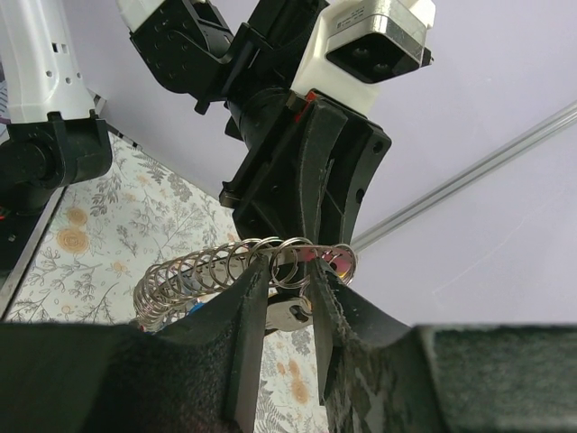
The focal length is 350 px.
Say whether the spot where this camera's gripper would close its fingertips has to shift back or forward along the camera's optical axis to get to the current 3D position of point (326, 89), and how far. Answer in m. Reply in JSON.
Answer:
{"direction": "forward", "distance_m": 0.064}

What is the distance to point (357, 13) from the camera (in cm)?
18.2

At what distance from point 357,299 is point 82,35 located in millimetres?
685

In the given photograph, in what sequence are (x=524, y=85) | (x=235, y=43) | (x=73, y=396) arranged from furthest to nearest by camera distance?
(x=524, y=85), (x=235, y=43), (x=73, y=396)

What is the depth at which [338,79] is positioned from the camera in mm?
212

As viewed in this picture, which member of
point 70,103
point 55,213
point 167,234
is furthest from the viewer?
point 167,234

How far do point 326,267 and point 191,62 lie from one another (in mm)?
216

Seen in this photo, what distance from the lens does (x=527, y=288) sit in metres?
0.709

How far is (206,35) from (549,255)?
76.9 cm

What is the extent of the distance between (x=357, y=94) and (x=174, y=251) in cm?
45.2

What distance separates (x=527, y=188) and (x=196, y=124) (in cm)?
75.0

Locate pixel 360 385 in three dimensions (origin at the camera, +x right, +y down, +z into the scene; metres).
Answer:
(0.011, 0.026, 0.055)

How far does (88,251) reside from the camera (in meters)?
0.462

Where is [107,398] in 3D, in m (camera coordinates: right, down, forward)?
(-0.016, 0.015, 0.030)

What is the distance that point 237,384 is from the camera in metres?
0.062

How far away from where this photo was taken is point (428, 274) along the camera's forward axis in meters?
0.866

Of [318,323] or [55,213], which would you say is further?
[55,213]

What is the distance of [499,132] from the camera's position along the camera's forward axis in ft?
2.704

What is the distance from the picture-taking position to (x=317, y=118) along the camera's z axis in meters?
0.193

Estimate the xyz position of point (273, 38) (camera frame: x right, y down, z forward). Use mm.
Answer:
(-13, -134, 257)

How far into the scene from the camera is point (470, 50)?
674 millimetres

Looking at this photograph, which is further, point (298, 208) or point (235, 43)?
point (235, 43)

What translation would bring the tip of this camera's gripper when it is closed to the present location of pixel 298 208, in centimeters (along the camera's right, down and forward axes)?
(0.5, -2.5, 4.9)

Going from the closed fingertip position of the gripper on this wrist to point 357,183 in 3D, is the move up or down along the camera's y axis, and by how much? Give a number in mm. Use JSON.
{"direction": "up", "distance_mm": 42}

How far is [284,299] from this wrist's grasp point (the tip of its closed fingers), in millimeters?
23

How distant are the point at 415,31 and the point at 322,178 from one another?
92 millimetres

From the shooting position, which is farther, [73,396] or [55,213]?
[55,213]
